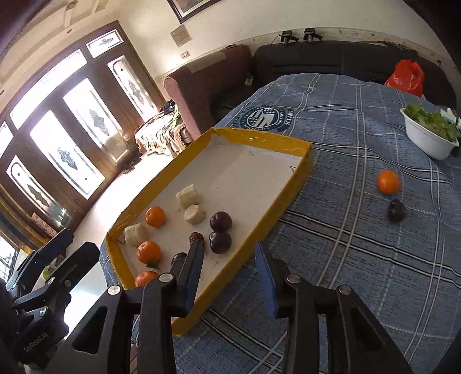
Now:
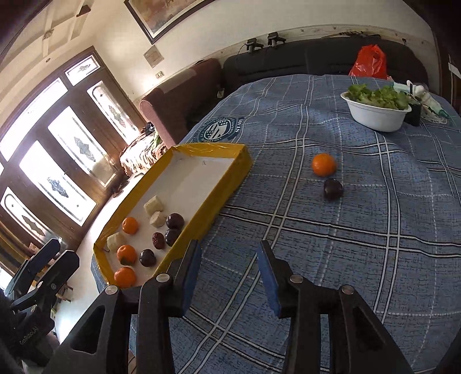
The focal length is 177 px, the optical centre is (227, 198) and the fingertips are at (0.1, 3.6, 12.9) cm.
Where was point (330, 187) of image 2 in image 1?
[397, 209]
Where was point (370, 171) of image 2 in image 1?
[425, 198]
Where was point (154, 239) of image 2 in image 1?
[192, 241]
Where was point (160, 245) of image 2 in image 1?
[203, 250]
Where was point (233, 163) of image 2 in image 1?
[301, 162]
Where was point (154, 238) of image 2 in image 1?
[192, 239]
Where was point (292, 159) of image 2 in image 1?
[355, 168]
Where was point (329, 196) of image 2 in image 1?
[394, 217]
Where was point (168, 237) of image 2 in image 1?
[213, 241]
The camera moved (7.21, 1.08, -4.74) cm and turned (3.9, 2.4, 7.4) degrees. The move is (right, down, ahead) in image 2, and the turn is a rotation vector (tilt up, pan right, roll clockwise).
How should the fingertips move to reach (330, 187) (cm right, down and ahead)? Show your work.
In image 1: (397, 209)
Lens distortion: too large to triangulate
Depth ≈ 19.5 cm
Right of the camera ≈ 12.8 cm
Down from the camera ≈ -1.4 cm
From the fingertips = (right, down, depth) - fingertips = (12.8, -1.4, 19.5) - (0.1, 3.6, 12.9) = (12.7, -5.0, 6.6) cm
Would the fingertips close on that exact spot? no
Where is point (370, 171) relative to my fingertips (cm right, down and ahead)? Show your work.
In image 1: (425, 198)
Lens distortion: too large to triangulate
Depth ≈ 18.9 cm
Right of the camera ≈ 20.2 cm
Down from the camera ≈ -3.8 cm
From the fingertips = (right, down, depth) - fingertips = (20.2, -3.8, 18.9) - (0.1, 3.6, 12.9) = (20.1, -7.4, 6.0) cm
Would the fingertips close on that exact spot? no
